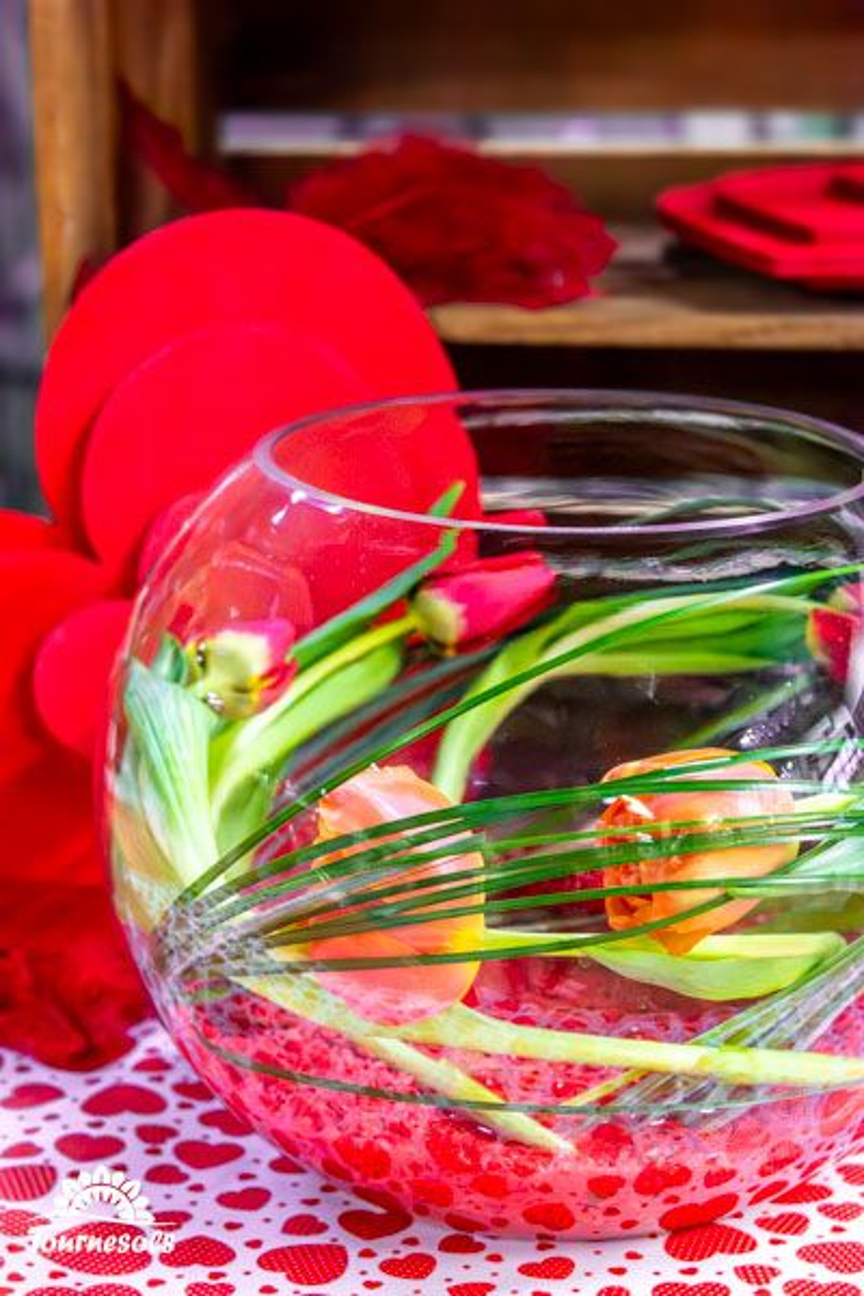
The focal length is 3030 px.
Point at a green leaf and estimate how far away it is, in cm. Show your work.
Pixel: (724, 964)
Opposite edges: (595, 962), (841, 949)
Apparent size = √((841 − 595)² + (962 − 949)²) = 246 px
Real size ≈ 7.7 cm
Distance from the camera = focal length × real size ÷ apparent size = 3030 × 7.7 ÷ 246 = 94.8 cm
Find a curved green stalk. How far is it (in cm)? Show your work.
Pixel: (284, 713)
Opposite edges: (212, 783), (413, 623)
Apparent size = √((413 − 212)² + (783 − 623)²) = 257 px
Real size ≈ 8.3 cm
Distance from the camera = focal length × real size ÷ apparent size = 3030 × 8.3 ÷ 257 = 97.9 cm
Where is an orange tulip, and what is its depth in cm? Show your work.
Pixel: (398, 940)
Opposite edges: (376, 767), (413, 1020)
Apparent size = √((413 − 376)² + (1020 − 767)²) = 256 px
Real size ≈ 7.8 cm
Distance from the camera = focal length × real size ÷ apparent size = 3030 × 7.8 ÷ 256 = 92.3 cm
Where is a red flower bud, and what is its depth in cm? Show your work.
Pixel: (482, 599)
Opposite edges: (417, 623), (554, 573)
Apparent size = √((554 − 417)² + (623 − 573)²) = 146 px
Real size ≈ 4.5 cm
Distance from the camera = focal length × real size ÷ apparent size = 3030 × 4.5 ÷ 146 = 93.4 cm
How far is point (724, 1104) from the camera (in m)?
0.948
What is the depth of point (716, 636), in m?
0.960
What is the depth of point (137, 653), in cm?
101.6
